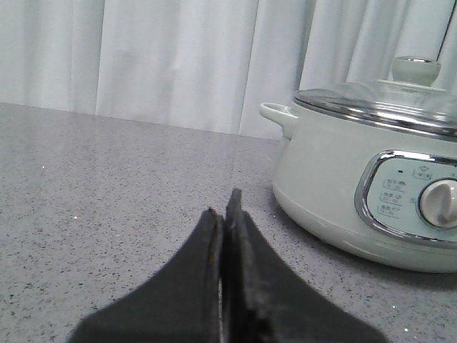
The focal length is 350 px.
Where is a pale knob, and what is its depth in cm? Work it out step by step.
Pixel: (416, 69)
Opposite edges: (413, 83), (417, 58)
Span in pixels = √((417 - 413)² + (83 - 58)²) = 25 px
Real span ≈ 2.5 cm
Distance = focal length · real span / span in pixels = 350 · 2.5 / 25 = 35.0 cm
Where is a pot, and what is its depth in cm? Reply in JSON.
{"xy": [343, 179], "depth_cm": 31.2}
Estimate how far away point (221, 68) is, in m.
0.75
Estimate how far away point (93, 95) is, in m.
0.76
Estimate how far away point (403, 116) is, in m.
0.29
